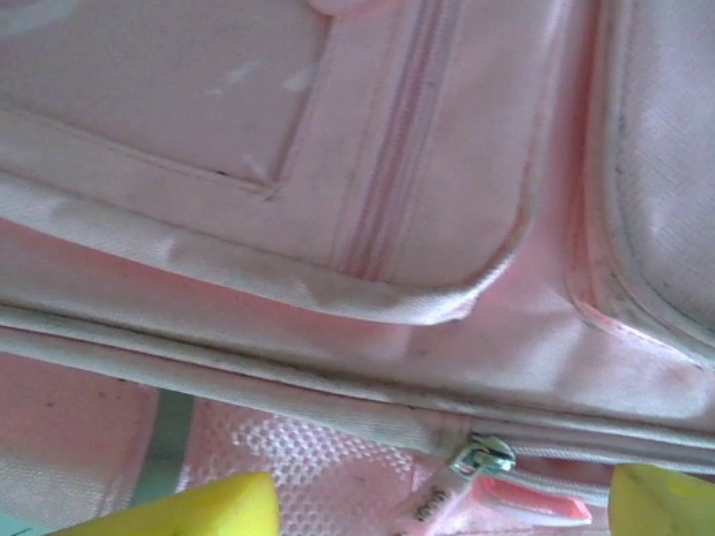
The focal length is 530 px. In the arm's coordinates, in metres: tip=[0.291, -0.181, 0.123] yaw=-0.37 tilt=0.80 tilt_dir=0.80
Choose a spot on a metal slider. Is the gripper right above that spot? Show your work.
Metal slider: at (481, 457)
Where the gripper would land: (365, 479)
Offset right in the image ≈ 0.025 m
Offset up in the image ≈ 0.005 m
Image right, in the arm's axes = (cos(yaw), sin(yaw)) = (cos(-0.37), sin(-0.37)) = (0.932, -0.362)
Image up, in the arm's axes = (-sin(yaw), cos(yaw)) = (0.362, 0.932)
Move = offset right × image right + offset up × image up = 0.025 × (0.932, -0.362) + 0.005 × (0.362, 0.932) = (0.025, -0.004) m
Goal = tip + move = (0.291, -0.181) + (0.025, -0.004) = (0.316, -0.185) m
Length of the move = √(0.025² + (-0.004)²) = 0.025 m
Lined up (within 0.02 m)? 0.025 ≥ 0.02, so no
